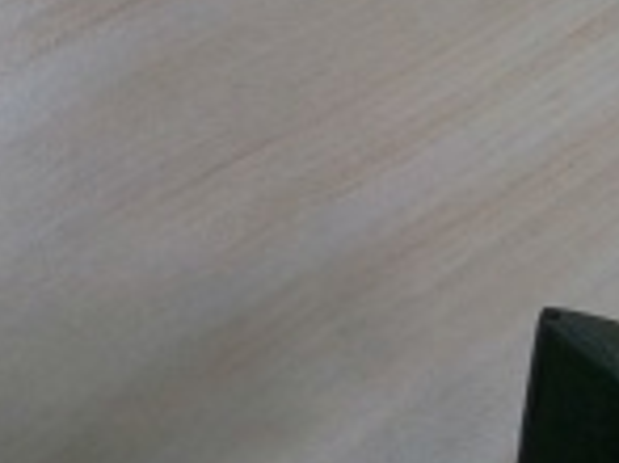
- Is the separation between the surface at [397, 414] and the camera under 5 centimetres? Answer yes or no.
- no
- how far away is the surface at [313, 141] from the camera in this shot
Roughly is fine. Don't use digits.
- thirteen centimetres
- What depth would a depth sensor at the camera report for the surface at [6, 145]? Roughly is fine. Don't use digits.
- eleven centimetres
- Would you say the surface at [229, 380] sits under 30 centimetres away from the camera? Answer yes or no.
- yes
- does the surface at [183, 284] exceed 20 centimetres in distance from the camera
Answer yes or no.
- no
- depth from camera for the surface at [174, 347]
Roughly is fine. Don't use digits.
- twelve centimetres
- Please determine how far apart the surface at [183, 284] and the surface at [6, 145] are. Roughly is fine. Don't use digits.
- three centimetres
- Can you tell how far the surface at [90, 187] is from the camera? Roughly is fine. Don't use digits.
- twelve centimetres
